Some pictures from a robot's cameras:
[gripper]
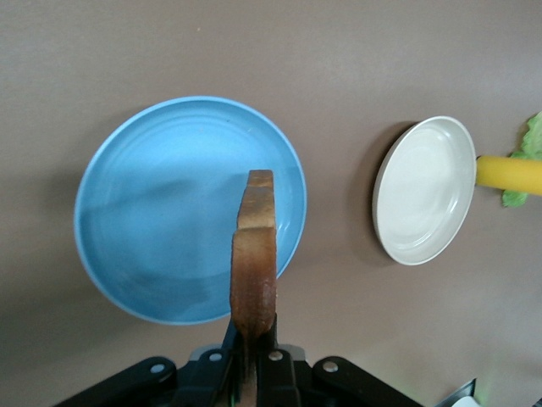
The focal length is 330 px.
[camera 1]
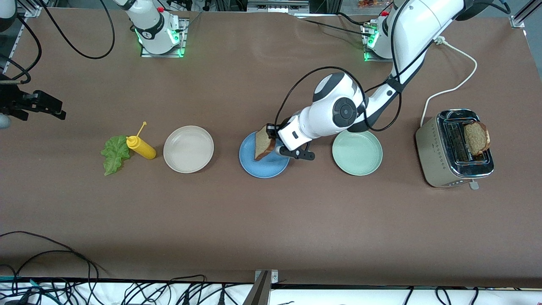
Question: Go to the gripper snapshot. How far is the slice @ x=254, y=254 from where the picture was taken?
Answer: 14.2cm or so.

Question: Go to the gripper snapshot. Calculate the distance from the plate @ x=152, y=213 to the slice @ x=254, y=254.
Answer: It's about 16.3cm.

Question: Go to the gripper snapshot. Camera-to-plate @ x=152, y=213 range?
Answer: 27.5cm, roughly.

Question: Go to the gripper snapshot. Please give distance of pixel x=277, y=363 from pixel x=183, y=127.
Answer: approx 21.0cm

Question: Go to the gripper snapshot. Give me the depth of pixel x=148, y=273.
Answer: It's 28.4cm away.

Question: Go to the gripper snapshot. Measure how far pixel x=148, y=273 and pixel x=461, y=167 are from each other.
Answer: 43.3cm or so.

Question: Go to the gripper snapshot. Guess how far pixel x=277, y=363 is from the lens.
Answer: It's 11.3cm away.

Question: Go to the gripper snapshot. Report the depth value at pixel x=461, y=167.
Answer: 46.4cm or so.

